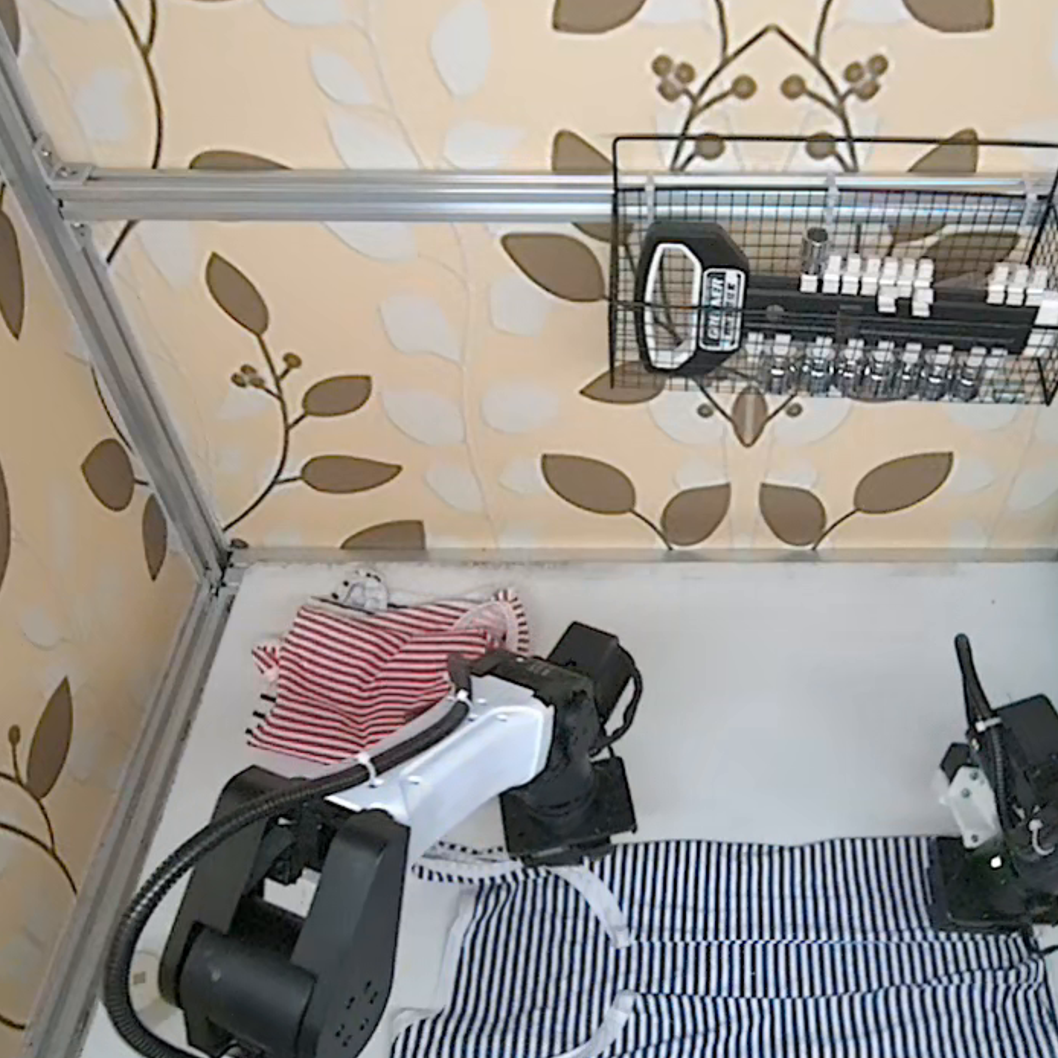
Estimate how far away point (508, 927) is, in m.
0.955
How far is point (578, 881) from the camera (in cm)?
96.6
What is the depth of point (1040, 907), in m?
0.790
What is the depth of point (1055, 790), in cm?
69.6
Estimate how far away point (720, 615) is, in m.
1.240
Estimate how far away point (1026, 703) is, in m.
0.772
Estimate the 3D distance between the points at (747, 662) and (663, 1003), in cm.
44.7
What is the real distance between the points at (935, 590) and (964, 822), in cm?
40.1
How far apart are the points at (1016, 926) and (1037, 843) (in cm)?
13.9
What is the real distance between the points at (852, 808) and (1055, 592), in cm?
36.1
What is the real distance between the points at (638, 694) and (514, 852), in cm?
15.5
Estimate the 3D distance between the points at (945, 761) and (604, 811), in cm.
27.7
